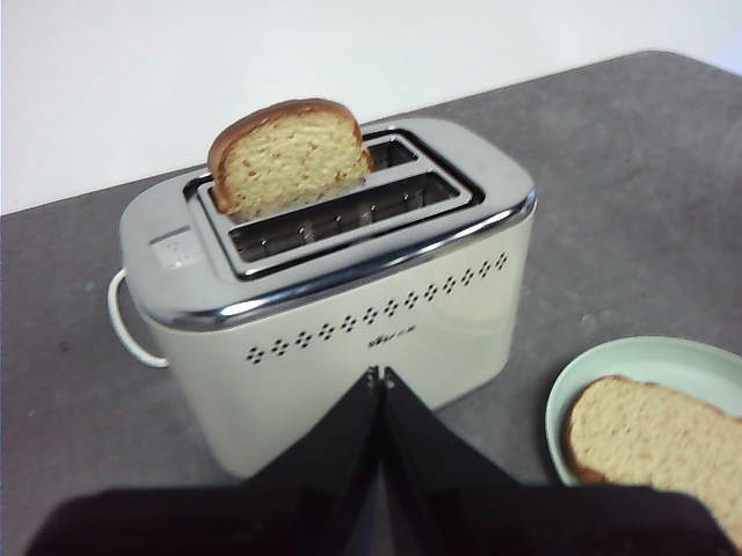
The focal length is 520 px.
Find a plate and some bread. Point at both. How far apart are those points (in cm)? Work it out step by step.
Plate: at (704, 371), depth ≈ 42.2 cm
Bread: at (295, 153), depth ≈ 33.5 cm
Offset across the image ≈ 34.9 cm
Depth offset = 42.2 - 33.5 = 8.7 cm
Straight-line distance = √(offset across the image² + depth offset²) = √(34.9² + 8.7²) = 36.0 cm
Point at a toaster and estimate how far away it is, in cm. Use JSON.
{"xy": [269, 312], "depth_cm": 27.1}
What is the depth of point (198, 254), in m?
0.30
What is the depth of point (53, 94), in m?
0.61
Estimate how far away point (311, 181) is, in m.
0.35
